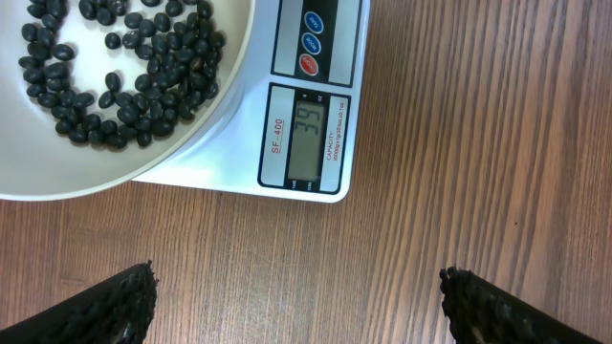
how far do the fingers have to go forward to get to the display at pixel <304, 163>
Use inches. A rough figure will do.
roughly 5 inches
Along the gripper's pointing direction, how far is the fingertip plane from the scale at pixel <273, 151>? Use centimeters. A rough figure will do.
roughly 12 centimeters
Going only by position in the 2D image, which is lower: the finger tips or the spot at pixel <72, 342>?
the spot at pixel <72, 342>
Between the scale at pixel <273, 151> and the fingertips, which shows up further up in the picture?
the scale at pixel <273, 151>
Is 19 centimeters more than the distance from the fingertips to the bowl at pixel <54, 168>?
yes
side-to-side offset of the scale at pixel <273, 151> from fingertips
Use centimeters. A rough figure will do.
left 2 centimeters
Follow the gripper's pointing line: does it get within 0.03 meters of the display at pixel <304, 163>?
yes
